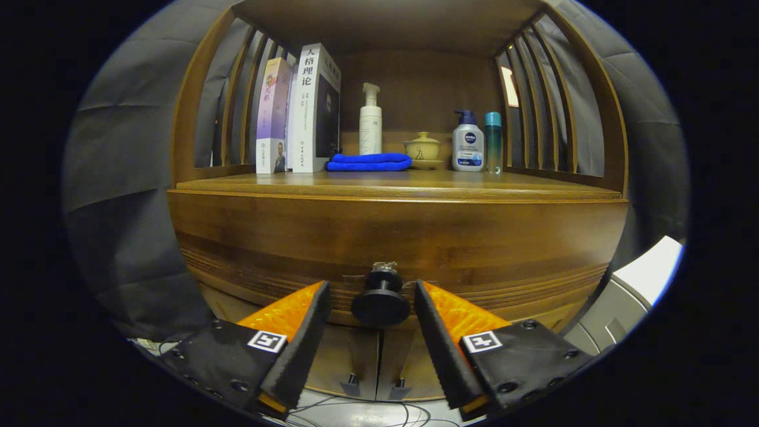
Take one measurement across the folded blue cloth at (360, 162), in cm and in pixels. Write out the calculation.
Actual size ≈ 13.6 cm
Edge pixels: (328, 162), (411, 162)
Size in pixels = 411 − 328 = 83 px
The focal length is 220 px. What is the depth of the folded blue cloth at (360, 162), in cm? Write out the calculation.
Distance from the camera = focal length × actual size ÷ size in pixels = 220 × 13.6 ÷ 83 = 36.0 cm
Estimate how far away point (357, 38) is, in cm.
37.8
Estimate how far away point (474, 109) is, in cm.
44.6
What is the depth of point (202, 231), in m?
0.180
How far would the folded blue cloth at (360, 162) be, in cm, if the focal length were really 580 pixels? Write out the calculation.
Distance from the camera = focal length × actual size ÷ size in pixels = 580 × 13.6 ÷ 83 = 95.0 cm
